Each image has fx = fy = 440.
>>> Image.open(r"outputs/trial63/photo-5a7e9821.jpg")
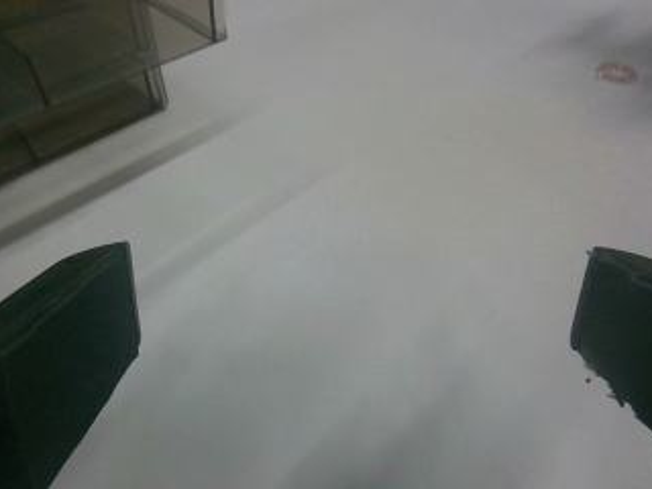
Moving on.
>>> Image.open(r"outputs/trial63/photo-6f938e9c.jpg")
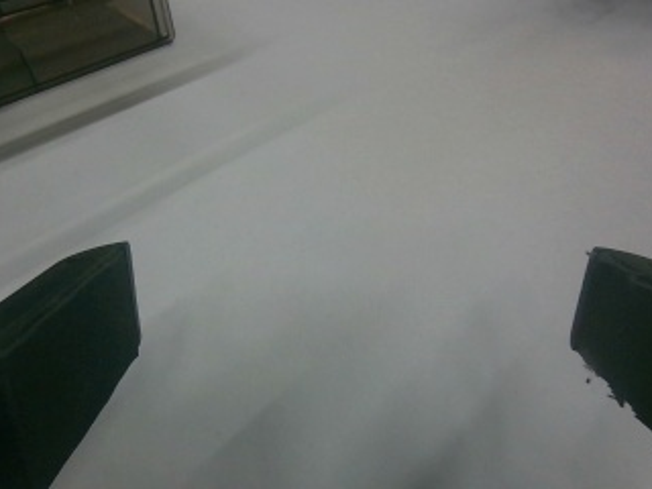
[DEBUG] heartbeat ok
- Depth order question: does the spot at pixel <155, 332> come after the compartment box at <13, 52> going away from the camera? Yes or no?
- no
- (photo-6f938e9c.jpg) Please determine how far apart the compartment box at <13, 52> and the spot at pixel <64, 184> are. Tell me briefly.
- Roughly 7.8 cm in a straight line.
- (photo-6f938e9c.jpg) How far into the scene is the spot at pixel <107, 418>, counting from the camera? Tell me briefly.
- Approximately 12.5 cm.
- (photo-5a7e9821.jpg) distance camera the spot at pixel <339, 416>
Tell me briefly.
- Roughly 15.8 cm.
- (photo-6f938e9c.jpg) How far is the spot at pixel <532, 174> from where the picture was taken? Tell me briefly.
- The camera is 20.0 cm from the spot at pixel <532, 174>.
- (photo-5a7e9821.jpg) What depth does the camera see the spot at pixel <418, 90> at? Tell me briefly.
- The spot at pixel <418, 90> sits about 30.2 cm away.
